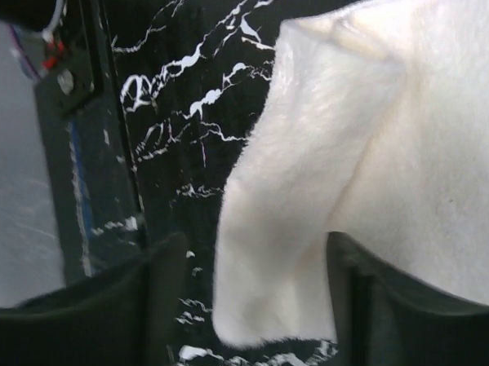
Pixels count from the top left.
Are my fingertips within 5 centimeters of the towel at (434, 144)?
No
